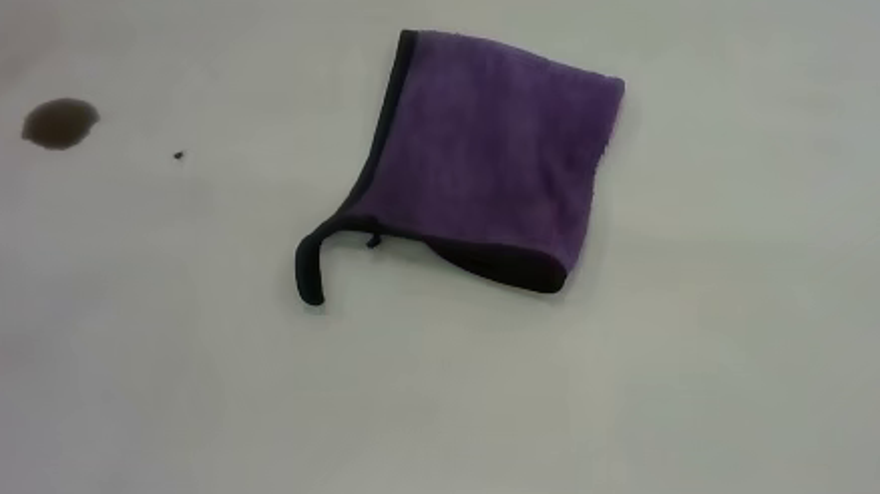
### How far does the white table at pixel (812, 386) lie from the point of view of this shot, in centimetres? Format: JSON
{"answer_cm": 52.3}

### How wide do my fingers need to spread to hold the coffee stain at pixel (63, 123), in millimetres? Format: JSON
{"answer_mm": 33}

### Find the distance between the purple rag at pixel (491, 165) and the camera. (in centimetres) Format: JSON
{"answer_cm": 56.6}

